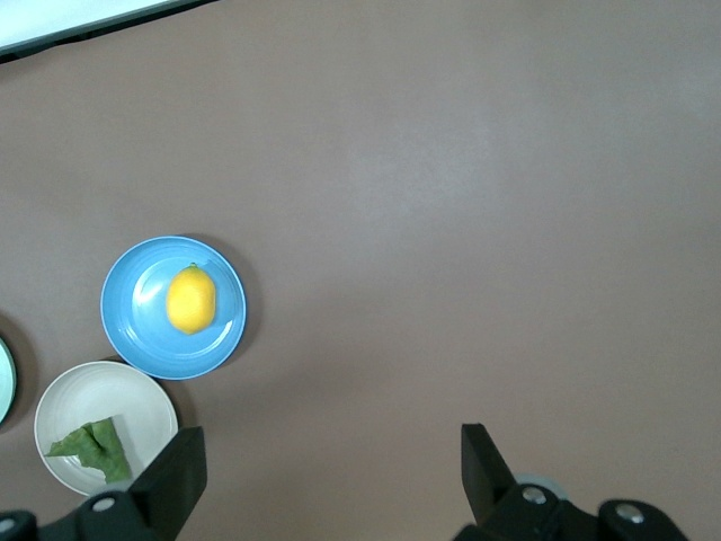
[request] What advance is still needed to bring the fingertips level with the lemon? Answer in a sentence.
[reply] Counting only the direction the gripper points, the lemon is ahead of the jaw tips by 0.394 metres.
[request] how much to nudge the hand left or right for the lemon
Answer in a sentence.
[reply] Relative to the jaws, the side-to-side position of the lemon is 0.203 metres left.
